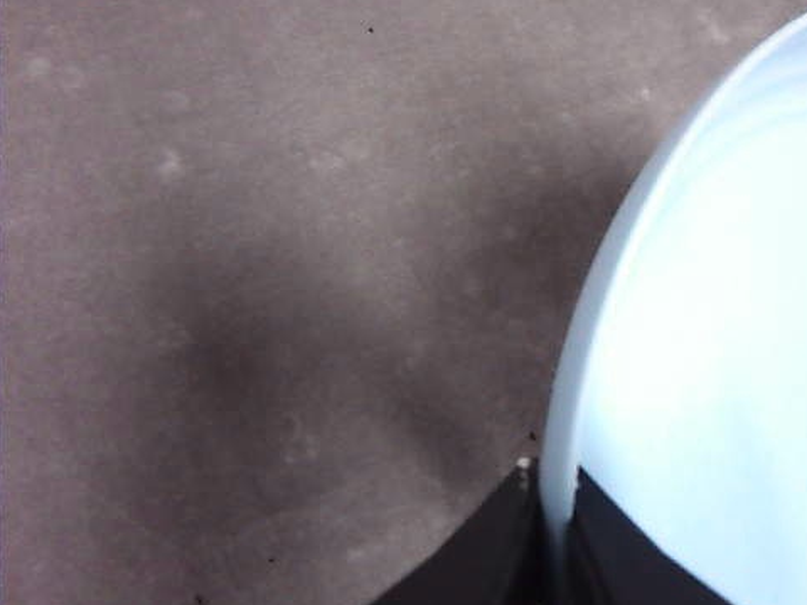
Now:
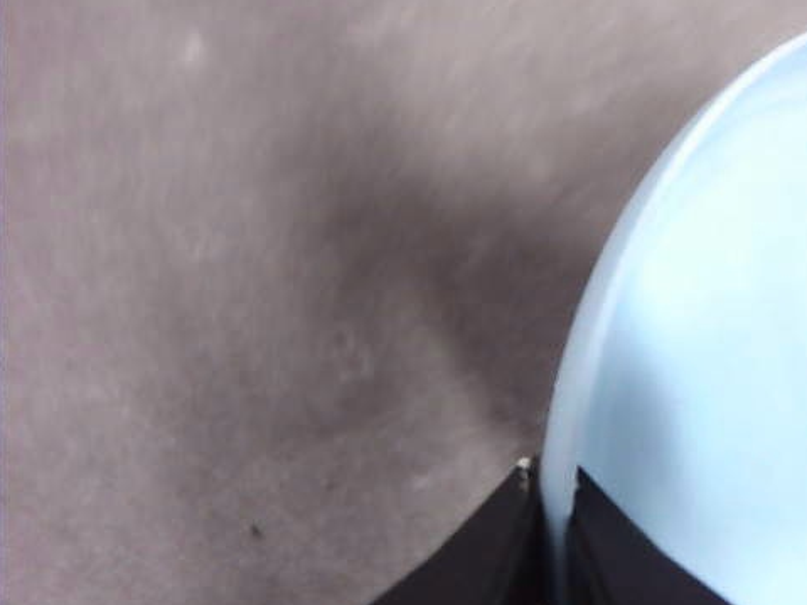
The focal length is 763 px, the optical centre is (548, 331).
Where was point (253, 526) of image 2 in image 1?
[197, 595]
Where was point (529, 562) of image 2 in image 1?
on the gripper
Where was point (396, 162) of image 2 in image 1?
[348, 274]
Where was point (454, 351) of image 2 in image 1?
[391, 439]
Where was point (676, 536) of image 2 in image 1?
hidden
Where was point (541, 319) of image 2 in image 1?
[469, 414]
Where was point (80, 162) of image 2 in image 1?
[55, 257]
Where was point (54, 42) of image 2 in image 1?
[39, 149]
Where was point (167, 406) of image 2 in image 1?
[122, 482]
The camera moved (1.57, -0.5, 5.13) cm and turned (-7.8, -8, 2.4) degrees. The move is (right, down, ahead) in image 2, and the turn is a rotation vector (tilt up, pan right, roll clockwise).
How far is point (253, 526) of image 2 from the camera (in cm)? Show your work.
Match in image 1: (197, 595)
Lens distortion: small
Without the rotation = (197, 595) rotated by (7.8, 8, -2.4) degrees = (337, 484)
Shift in x = 337 − 253 = 84 px
Pixels from centre = 337 − 548 = -211 px
Depth = (focal length × move right − pixels from centre × move ahead) ÷ shift = (763 × 1.57 − (-211) × 5.13) ÷ 84 = (1197.91 − (-1082.43)) ÷ 84 = 2280.34 ÷ 84 = 27.1 cm
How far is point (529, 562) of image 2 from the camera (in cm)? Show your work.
Match in image 1: it moves with the camera, so can't triangulate
Depth ≈ 10.9 cm
